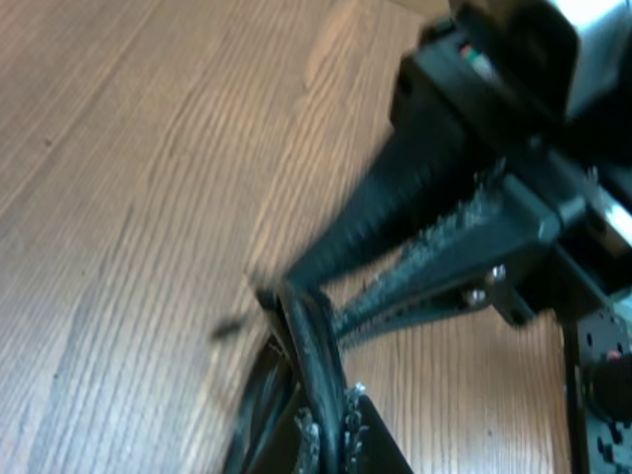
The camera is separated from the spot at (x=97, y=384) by 394 millimetres.
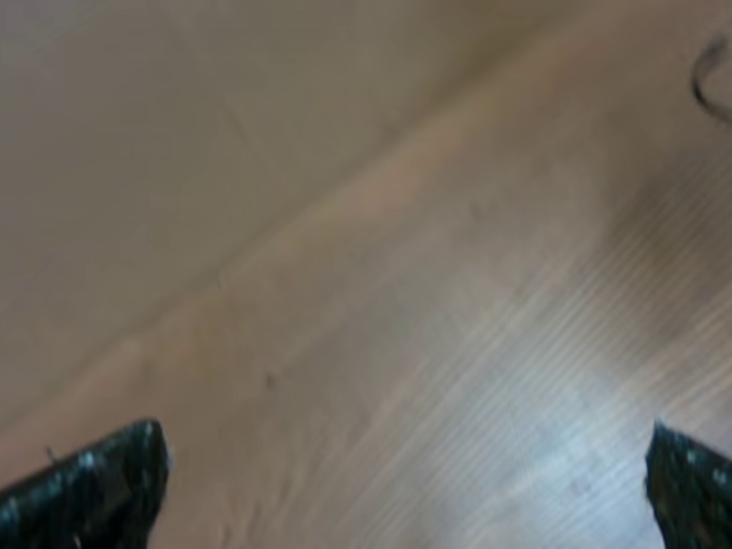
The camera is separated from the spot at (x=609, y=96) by 522 millimetres.
